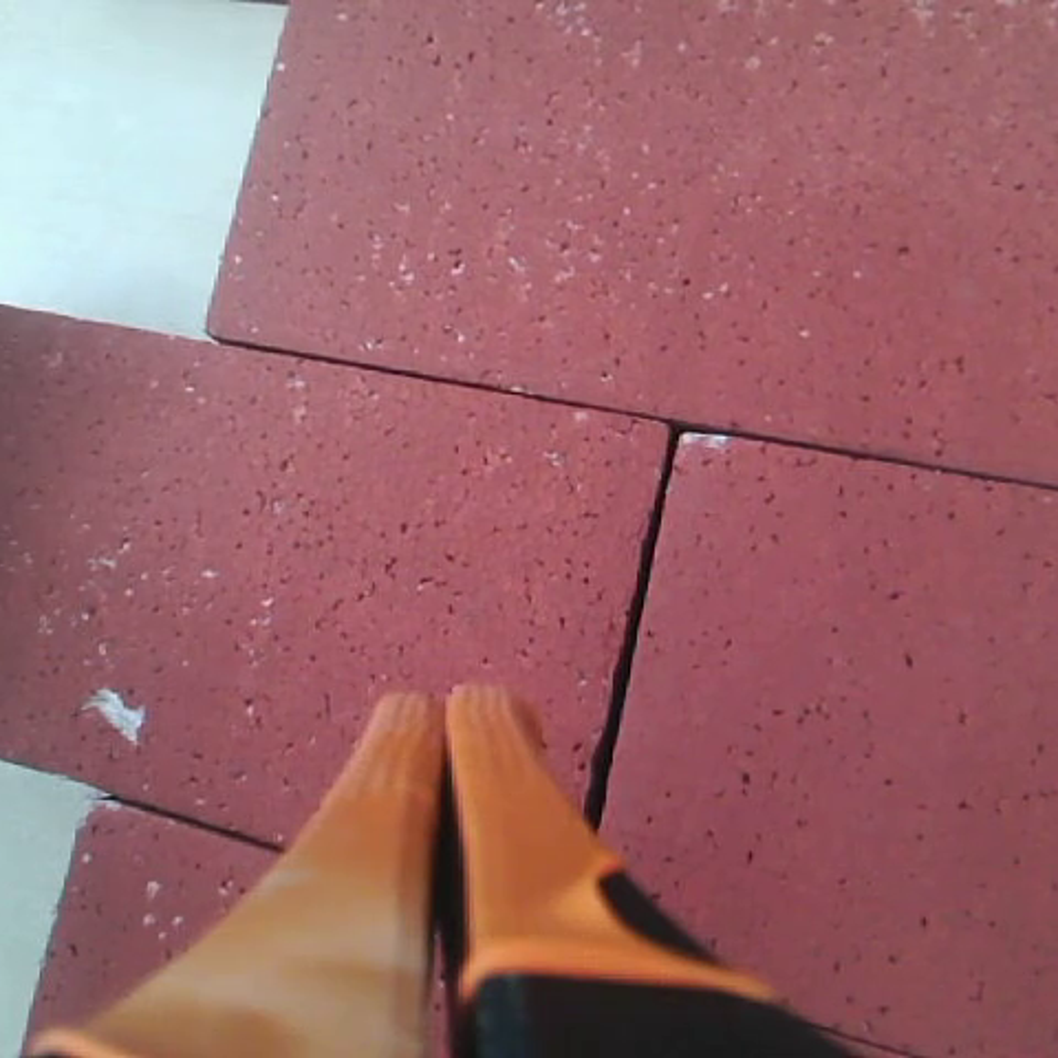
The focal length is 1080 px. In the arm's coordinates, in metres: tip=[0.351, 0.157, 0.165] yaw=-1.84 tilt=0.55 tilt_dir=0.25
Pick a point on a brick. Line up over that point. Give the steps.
Brick: at (887, 776)
Going straight down, the gripper lands at: (616, 688)
Offset right in the picture ~ 0.057 m
Offset up in the picture ~ -0.016 m
Picture right, in the arm's axes = (cos(yaw), sin(yaw)) = (cos(-1.84), sin(-1.84)) = (-0.266, -0.964)
Picture up, in the arm's axes = (-sin(yaw), cos(yaw)) = (0.964, -0.266)
Move = offset right * picture right + offset up * picture up = 0.057 * (-0.266, -0.964) + (-0.016) * (0.964, -0.266) = (-0.031, -0.051) m
New position = tip + move = (0.351, 0.157) + (-0.031, -0.051) = (0.320, 0.106) m
Distance to move = sqrt((-0.031)**2 + (-0.051)**2) = 0.060 m
Lined up before the move (within 0.02 m)? 0.060 >= 0.02, so no
